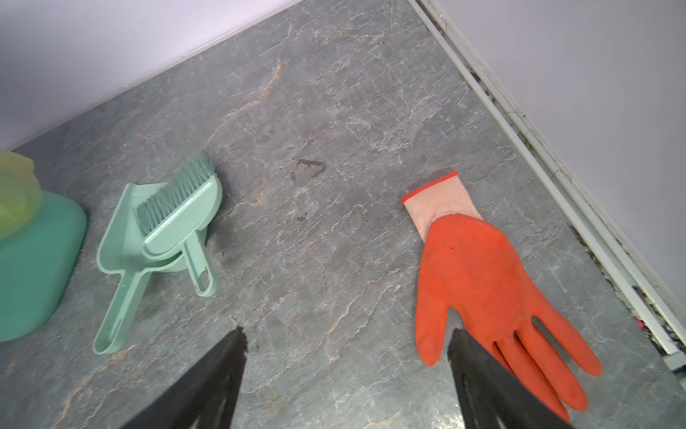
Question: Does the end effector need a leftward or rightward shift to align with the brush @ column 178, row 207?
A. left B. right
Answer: A. left

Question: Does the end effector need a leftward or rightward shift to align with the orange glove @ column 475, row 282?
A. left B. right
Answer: B. right

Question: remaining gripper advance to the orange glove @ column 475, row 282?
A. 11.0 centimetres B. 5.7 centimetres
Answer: A. 11.0 centimetres

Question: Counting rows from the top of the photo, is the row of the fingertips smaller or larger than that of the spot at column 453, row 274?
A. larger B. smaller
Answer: A. larger

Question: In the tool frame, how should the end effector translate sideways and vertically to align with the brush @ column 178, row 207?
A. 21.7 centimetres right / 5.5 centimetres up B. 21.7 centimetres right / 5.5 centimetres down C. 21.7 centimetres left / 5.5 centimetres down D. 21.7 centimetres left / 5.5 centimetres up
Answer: C. 21.7 centimetres left / 5.5 centimetres down

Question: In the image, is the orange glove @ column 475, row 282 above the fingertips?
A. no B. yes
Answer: B. yes

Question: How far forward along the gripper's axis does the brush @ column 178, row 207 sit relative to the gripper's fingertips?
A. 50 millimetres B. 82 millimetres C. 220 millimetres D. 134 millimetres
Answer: C. 220 millimetres

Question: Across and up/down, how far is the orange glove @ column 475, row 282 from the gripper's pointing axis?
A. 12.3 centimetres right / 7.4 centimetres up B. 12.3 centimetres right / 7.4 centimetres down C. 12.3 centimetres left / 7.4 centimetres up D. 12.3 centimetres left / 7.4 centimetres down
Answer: B. 12.3 centimetres right / 7.4 centimetres down

